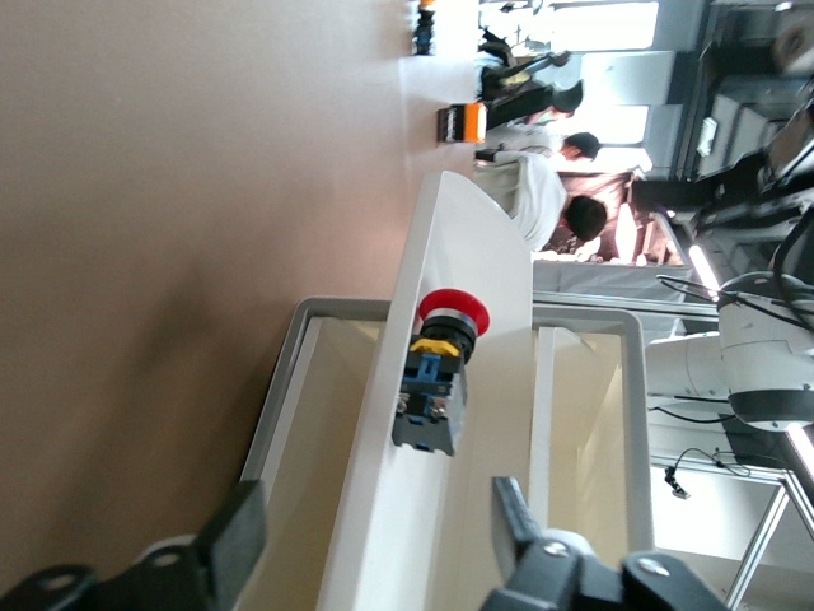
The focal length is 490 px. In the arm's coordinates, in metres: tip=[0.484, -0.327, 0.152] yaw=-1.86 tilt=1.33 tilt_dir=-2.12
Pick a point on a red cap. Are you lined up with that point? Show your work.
Red cap: at (467, 304)
Going straight down, the gripper lands at: (14, 437)
Error right in the picture ≈ 0.132 m
Error up in the picture ≈ 0.025 m
Picture right, in the arm's axes = (cos(yaw), sin(yaw)) = (cos(-1.86), sin(-1.86)) = (-0.285, -0.958)
Picture up, in the arm's axes = (-sin(yaw), cos(yaw)) = (0.958, -0.285)
Move = error right × picture right + error up × picture up = 0.132 × (-0.285, -0.958) + 0.025 × (0.958, -0.285) = (-0.014, -0.134) m
Target = tip + move = (0.484, -0.327) + (-0.014, -0.134) = (0.470, -0.461) m
Distance to move = √((-0.014)² + (-0.134)²) = 0.135 m
Lined up (within 0.02 m)? 0.135 ≥ 0.02, so no
